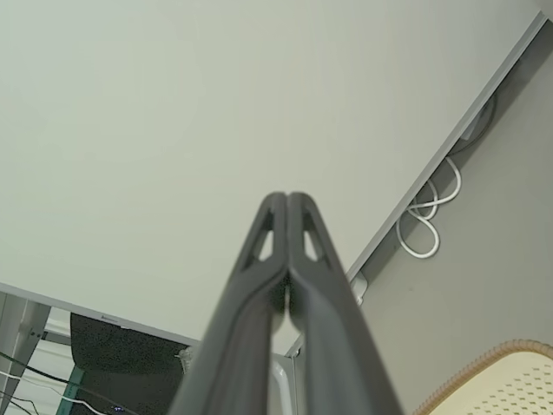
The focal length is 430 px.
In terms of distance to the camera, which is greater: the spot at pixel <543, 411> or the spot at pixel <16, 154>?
Looks like the spot at pixel <16, 154>.

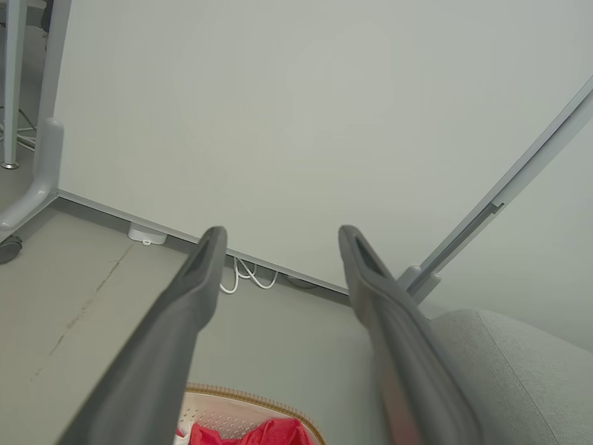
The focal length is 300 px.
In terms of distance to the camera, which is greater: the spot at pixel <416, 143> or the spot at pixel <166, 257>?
Looks like the spot at pixel <166, 257>.

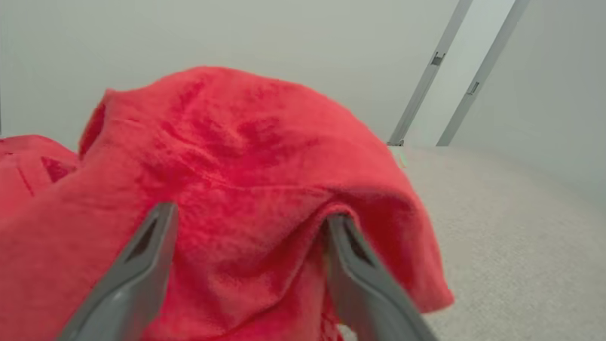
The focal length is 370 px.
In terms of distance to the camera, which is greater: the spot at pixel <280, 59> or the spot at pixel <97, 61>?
Looks like the spot at pixel <280, 59>.

